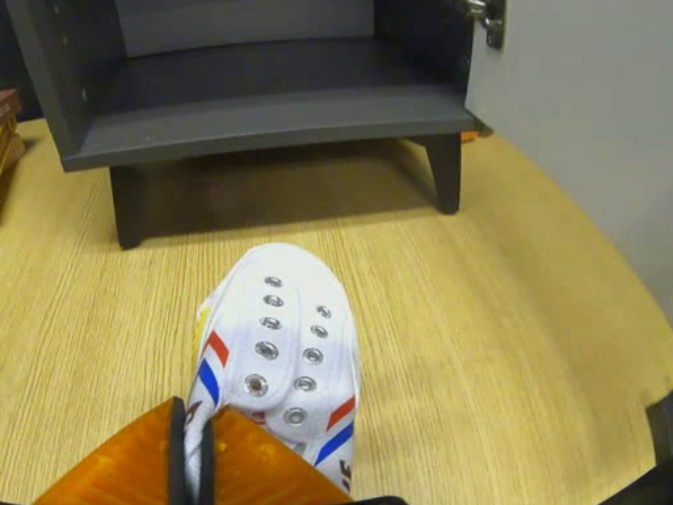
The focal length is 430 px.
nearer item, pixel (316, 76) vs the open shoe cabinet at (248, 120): The open shoe cabinet at (248, 120)
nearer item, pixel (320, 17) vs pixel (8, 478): Pixel (8, 478)
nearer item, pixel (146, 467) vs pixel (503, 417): Pixel (146, 467)
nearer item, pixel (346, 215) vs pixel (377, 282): Pixel (377, 282)
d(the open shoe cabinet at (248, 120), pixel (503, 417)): 31.2 cm
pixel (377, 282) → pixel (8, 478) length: 32.1 cm
